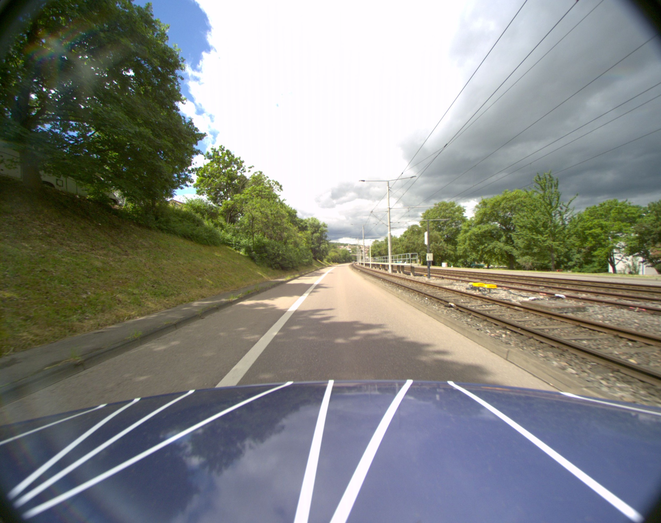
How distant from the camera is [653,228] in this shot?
37280mm

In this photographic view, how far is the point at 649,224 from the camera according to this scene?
42.1 m

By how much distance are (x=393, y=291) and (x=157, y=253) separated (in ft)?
39.9

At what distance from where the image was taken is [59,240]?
27.2 feet

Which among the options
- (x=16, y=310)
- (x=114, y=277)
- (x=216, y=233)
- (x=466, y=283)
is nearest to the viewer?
(x=16, y=310)

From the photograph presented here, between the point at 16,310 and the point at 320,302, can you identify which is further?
the point at 320,302

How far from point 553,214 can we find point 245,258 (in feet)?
115

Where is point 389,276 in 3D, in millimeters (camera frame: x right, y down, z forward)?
(5632, 1179, 22779)

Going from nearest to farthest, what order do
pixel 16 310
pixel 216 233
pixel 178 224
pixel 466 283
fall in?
pixel 16 310, pixel 466 283, pixel 178 224, pixel 216 233

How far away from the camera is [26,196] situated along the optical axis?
978 cm

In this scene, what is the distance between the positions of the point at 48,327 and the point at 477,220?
4598 centimetres

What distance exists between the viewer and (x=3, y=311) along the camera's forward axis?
15.0 ft

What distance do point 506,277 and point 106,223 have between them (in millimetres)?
25086

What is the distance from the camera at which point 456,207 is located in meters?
56.9

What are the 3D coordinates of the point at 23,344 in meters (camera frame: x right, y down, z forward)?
(-5.52, 1.44, 4.16)

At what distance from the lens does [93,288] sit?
6.55 metres

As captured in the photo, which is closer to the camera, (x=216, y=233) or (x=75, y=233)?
(x=75, y=233)

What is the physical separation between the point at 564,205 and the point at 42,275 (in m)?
39.5

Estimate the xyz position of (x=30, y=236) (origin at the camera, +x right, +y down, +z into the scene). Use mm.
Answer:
(-9942, -914, 7655)

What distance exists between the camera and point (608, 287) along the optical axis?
1041cm

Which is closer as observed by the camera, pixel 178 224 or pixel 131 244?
pixel 131 244

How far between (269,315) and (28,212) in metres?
10.5

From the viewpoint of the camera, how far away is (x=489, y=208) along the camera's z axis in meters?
36.7
